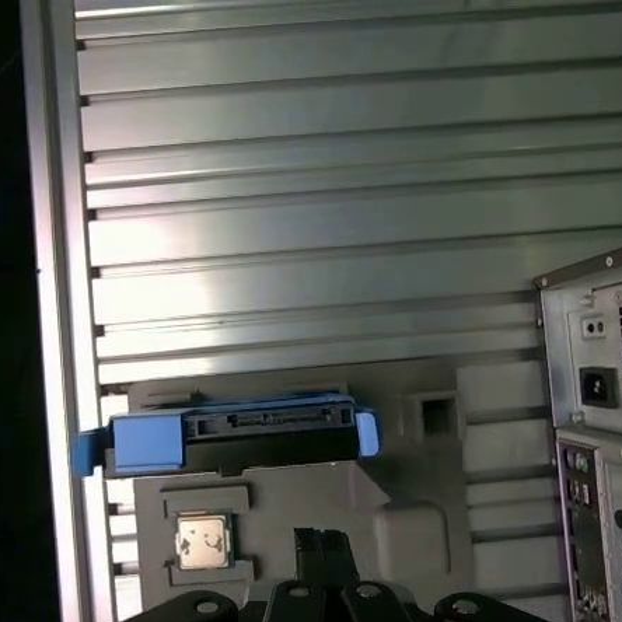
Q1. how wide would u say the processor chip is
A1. It's about 1.3 inches across.

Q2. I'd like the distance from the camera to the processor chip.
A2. Approximately 13.7 inches.

